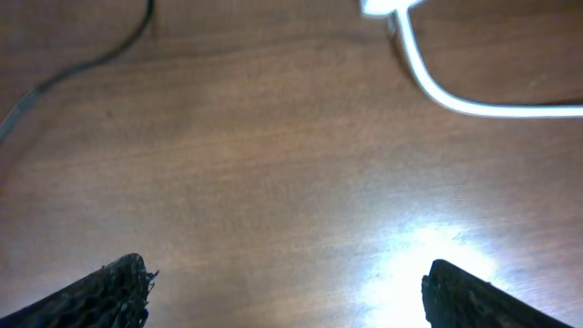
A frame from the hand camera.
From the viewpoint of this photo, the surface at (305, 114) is 0.27 m away.
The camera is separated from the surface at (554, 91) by 0.28 m.
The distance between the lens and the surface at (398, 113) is 0.28 m.
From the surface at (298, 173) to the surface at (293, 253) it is 0.07 m.
